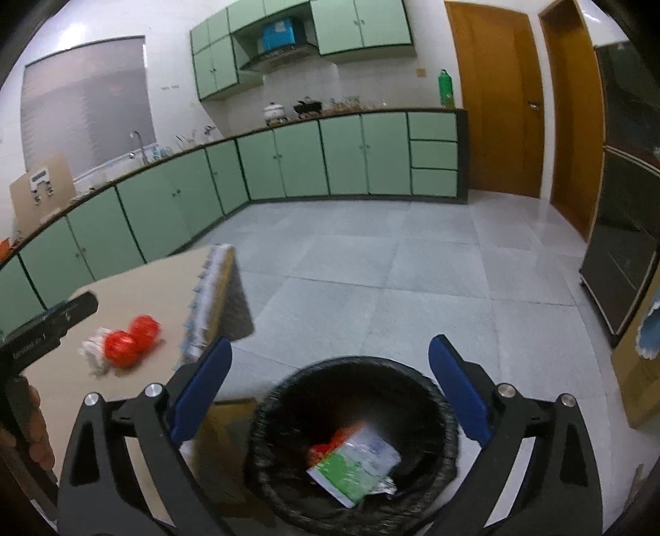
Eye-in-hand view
the spot at pixel [309, 204]/the spot at pixel [141, 168] closer to camera: the spot at pixel [141, 168]
sensor-to-spot at pixel [447, 114] distance: 4.6 ft
estimated depth of the spot at pixel [317, 440]: 1.6 ft
the black bin at [355, 450] depth (from camera): 1.4 ft
sensor-to-spot at pixel [380, 158] distance: 5.9 ft
the spot at pixel [326, 211] depth (from camera): 6.5 ft
the spot at pixel [194, 76] observed depth: 6.2 ft
